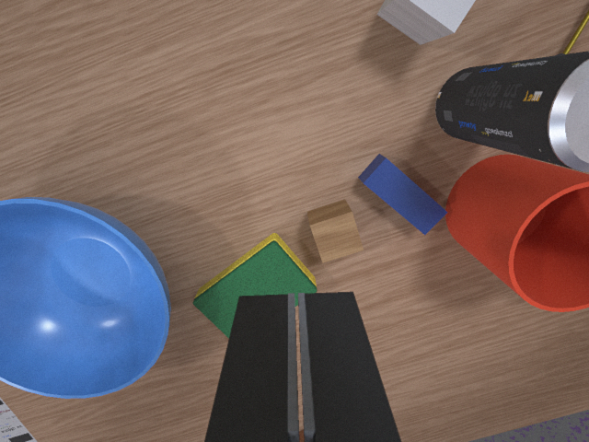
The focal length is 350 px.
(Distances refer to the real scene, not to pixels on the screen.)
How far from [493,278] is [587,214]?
96 mm

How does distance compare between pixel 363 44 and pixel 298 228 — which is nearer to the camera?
pixel 363 44

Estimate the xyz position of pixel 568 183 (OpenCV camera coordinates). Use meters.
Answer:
(0.162, -0.022, 0.209)

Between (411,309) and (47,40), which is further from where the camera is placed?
(411,309)

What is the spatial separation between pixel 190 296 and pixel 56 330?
121mm

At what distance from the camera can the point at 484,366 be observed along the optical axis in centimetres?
36.7

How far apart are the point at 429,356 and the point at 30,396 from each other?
0.413m

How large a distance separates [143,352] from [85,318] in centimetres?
7.3

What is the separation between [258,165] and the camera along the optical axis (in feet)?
0.949

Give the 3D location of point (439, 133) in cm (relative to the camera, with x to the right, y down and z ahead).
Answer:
(11.7, -7.1, 28.4)

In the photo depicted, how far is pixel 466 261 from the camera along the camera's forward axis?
32.5cm

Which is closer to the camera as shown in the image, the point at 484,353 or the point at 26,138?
the point at 26,138

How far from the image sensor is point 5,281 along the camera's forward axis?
0.298 meters

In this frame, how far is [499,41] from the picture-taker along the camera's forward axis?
0.263 meters

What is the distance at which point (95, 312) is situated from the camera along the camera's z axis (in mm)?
327

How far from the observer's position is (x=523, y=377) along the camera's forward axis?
37.3 centimetres

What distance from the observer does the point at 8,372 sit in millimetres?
287
